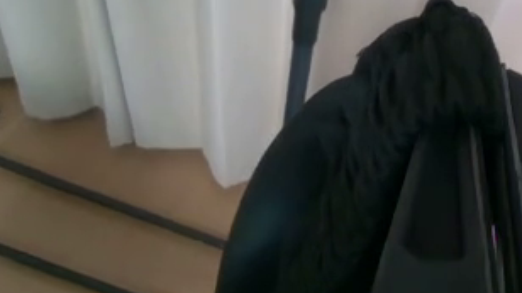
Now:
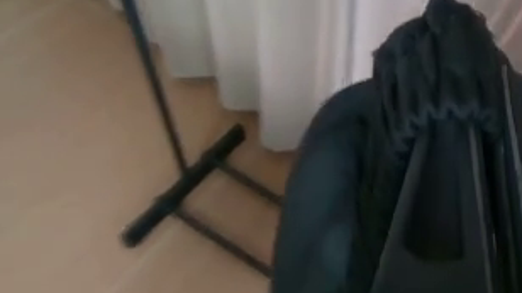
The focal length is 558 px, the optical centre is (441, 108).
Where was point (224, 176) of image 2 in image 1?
out of view
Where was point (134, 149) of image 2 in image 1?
out of view
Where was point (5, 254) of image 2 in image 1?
out of view
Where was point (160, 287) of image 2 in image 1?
out of view
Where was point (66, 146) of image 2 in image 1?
out of view
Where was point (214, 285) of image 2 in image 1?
out of view
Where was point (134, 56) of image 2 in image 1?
out of view
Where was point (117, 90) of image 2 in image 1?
out of view
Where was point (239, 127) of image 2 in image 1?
out of view
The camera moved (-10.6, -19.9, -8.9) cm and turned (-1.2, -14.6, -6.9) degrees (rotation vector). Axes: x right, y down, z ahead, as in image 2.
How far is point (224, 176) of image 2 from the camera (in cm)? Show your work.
In image 1: out of view, so can't triangulate
Depth ~ 148.1 cm
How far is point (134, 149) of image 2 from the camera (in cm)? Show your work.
In image 1: out of view, so can't triangulate
Depth ~ 148.3 cm
